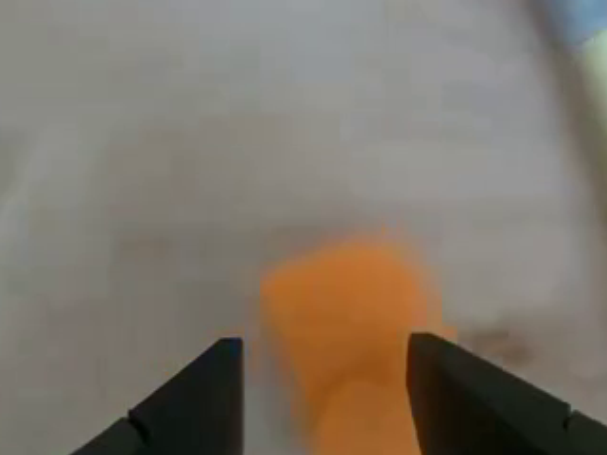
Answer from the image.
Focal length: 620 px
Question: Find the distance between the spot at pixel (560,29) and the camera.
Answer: 0.119m

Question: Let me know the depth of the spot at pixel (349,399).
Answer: 0.120m

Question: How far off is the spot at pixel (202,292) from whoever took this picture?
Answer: 0.116m

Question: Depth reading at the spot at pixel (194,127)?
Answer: 0.111m

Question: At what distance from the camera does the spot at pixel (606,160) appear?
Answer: 0.124m

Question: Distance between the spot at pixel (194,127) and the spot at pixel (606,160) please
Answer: 0.080m

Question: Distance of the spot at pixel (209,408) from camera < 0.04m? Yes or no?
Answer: no

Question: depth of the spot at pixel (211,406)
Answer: 0.075m

